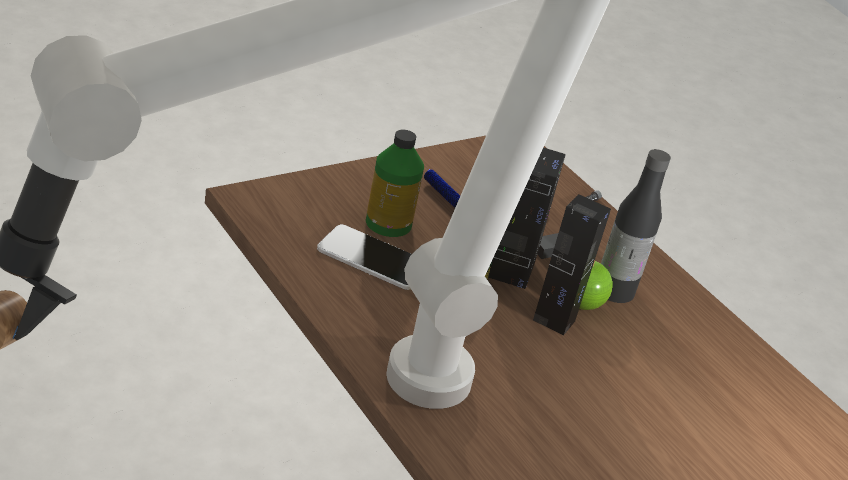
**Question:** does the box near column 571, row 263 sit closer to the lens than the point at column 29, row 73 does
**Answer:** Yes

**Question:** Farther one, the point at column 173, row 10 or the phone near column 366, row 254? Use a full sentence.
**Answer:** Depth comparison of the point at column 173, row 10 and the phone near column 366, row 254: the farther is the point at column 173, row 10.

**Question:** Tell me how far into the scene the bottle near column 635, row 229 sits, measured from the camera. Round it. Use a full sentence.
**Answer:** The distance from the camera to the bottle near column 635, row 229 comes out to 168 centimeters.

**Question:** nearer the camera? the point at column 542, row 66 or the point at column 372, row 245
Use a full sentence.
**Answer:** Between the point at column 542, row 66 and the point at column 372, row 245, the one more in the foreground is the point at column 542, row 66.

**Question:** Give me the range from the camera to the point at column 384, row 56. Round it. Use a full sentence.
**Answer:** The distance from the camera to the point at column 384, row 56 comes out to 413 centimeters.

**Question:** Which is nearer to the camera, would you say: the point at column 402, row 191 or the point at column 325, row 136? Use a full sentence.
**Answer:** Out of the point at column 402, row 191 and the point at column 325, row 136, closest to the camera is the point at column 402, row 191.

